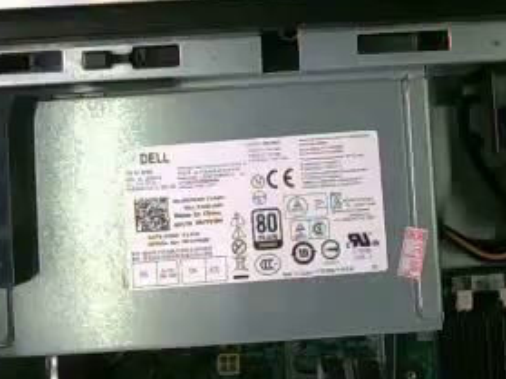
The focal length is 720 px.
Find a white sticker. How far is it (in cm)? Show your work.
Position in the image: (243, 209)
Endpoints: (123, 220), (382, 200)
Span in pixels = sqrt((382 - 123)^2 + (220 - 200)^2) = 260 px
Physical span: about 7.7 cm
Depth = focal length * physical span / span in pixels = 720 * 7.7 / 260 = 21.3 cm
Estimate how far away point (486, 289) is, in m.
0.353
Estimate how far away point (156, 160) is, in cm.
21.4
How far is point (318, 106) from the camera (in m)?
0.216
